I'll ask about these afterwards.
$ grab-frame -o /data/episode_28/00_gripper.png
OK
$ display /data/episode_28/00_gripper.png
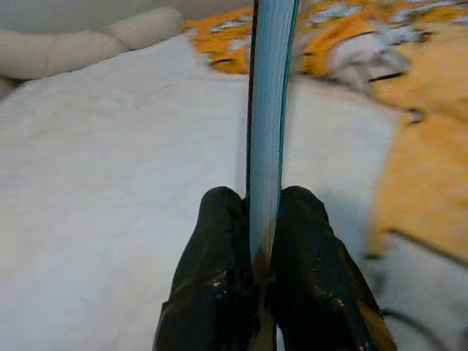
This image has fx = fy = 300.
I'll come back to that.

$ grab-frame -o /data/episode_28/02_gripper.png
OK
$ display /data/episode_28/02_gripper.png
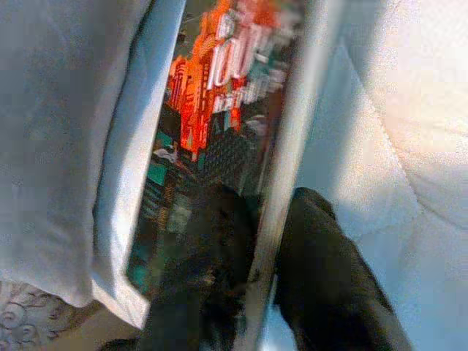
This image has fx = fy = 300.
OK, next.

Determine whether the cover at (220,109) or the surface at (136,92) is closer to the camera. cover at (220,109)
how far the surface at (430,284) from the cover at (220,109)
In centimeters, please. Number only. 10.4
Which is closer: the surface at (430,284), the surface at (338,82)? surface at (430,284)
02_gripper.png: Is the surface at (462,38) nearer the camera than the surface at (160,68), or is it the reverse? surface at (462,38)
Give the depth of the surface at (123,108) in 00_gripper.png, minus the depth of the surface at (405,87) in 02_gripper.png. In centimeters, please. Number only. 56.1
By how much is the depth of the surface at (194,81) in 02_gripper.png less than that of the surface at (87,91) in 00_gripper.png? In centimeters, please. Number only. 70.0
